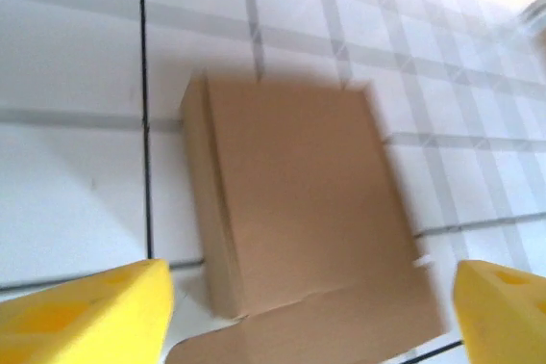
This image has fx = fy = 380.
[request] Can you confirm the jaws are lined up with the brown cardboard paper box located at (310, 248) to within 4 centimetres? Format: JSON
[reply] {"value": false}
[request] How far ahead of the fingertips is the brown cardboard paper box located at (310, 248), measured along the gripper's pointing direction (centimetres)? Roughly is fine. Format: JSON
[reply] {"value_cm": 12}
